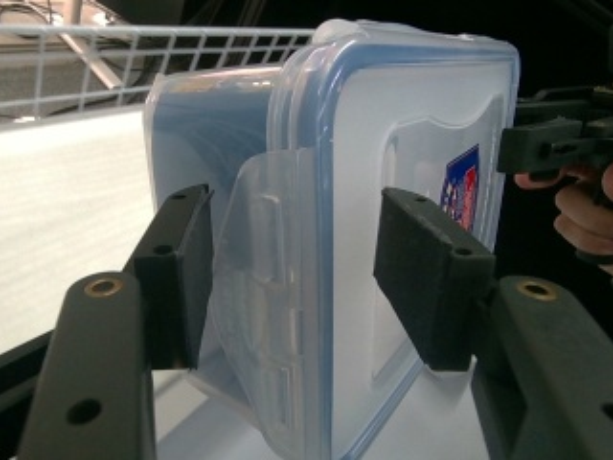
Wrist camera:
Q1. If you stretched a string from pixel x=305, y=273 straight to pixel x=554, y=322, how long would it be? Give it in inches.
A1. Around 2.3 in.

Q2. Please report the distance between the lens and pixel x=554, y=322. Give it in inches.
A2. Around 2.7 in.

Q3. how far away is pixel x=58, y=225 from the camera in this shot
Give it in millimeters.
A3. Around 391 mm.

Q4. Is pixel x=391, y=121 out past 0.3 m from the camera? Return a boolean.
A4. False

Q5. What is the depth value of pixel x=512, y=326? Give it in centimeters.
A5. Around 6.9 cm.

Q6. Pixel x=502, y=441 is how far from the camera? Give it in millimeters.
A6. Around 67 mm.

